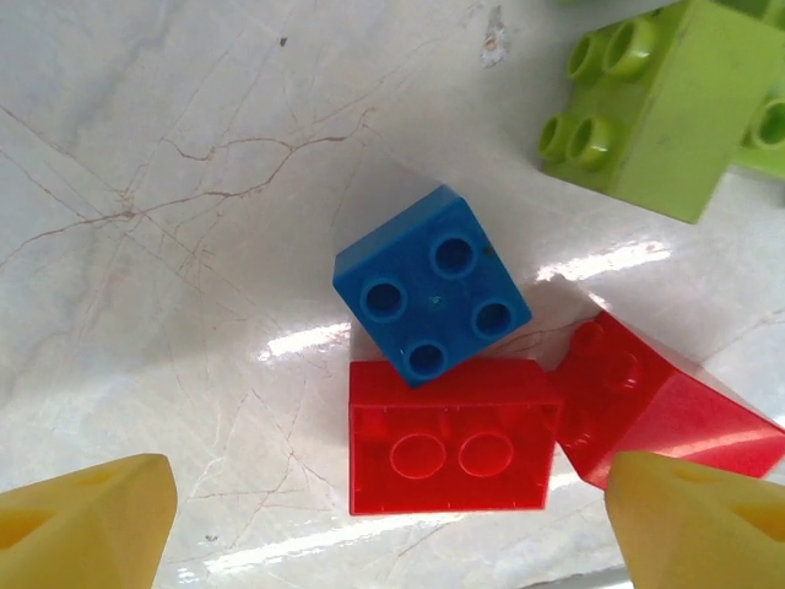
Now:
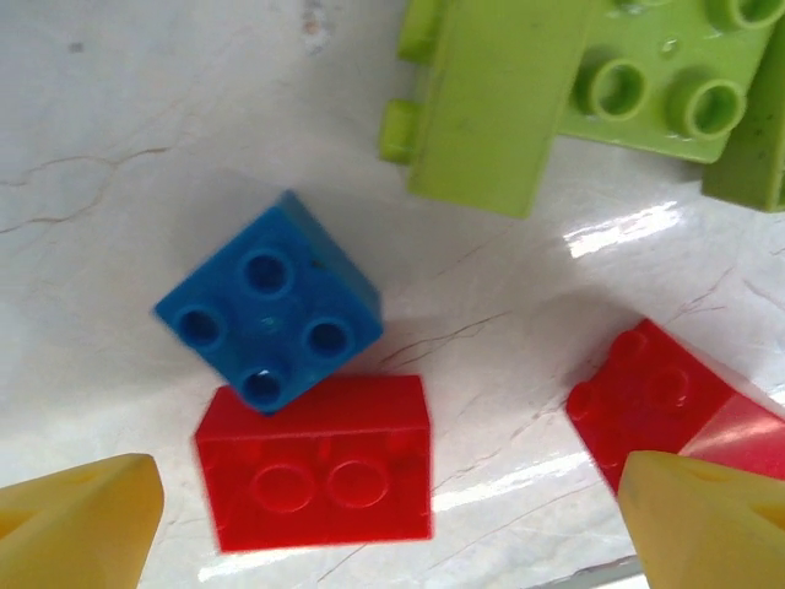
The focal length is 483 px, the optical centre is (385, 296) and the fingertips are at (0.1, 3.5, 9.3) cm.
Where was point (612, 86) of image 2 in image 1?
[763, 120]
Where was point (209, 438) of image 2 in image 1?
[361, 405]
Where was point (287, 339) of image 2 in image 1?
[452, 316]
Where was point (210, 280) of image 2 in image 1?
[403, 256]
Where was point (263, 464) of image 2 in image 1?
[404, 432]
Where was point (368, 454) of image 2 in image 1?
[498, 427]
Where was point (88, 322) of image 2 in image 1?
[236, 291]
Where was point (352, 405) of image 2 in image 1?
[483, 383]
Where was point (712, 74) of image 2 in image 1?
out of view
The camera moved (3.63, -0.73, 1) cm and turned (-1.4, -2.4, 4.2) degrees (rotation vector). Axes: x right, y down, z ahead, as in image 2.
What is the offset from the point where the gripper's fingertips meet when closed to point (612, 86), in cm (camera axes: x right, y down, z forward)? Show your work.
In image 1: (763, 120)
Lens distortion: small
Without the rotation = (763, 120) rotated by (1.4, 2.4, -4.2) degrees = (786, 71)
Disparity in x = 786 - 612 = 174 px
Pixels from centre = 786 - 385 = 401 px
Depth = (focal length × move right - pixels from centre × move ahead) / disparity = (483 × 3.63 - 401 × 1) / 174 = (1753.29 - 401) / 174 = 1352.29 / 174 = 7.8 cm
Right of the camera = (x - centre x) × depth / focal length = (612 - 385) × 7.8 / 483 = 3.7 cm
Down from the camera = (y - centre y) × depth / focal length = (86 - 296) × 7.8 / 483 = -3.4 cm
Offset = (right, down, depth) - fingertips = (3.7, -3.4, 7.8) - (0.1, 3.5, 9.3) = (3.6, -6.9, -1.5) cm
Would the fingertips close on that exact spot? no
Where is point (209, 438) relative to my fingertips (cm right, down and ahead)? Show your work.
In image 1: (361, 405)
Lens distortion: small
Without the rotation = (361, 405) rotated by (1.4, 2.4, -4.2) degrees = (389, 393)
Disparity in x = 389 - 209 = 180 px
Pixels from centre = 389 - 385 = 4 px
Depth = (focal length × move right - pixels from centre × move ahead) / disparity = (483 × 3.63 - 4 × 1) / 180 = (1753.29 - 4) / 180 = 1749.29 / 180 = 9.7 cm
Right of the camera = (x - centre x) × depth / focal length = (209 - 385) × 9.7 / 483 = -3.5 cm
Down from the camera = (y - centre y) × depth / focal length = (438 - 296) × 9.7 / 483 = 2.9 cm
Offset = (right, down, depth) - fingertips = (-3.5, 2.9, 9.7) - (0.1, 3.5, 9.3) = (-3.6, -0.6, 0.4) cm
Would the fingertips close on that exact spot? maybe
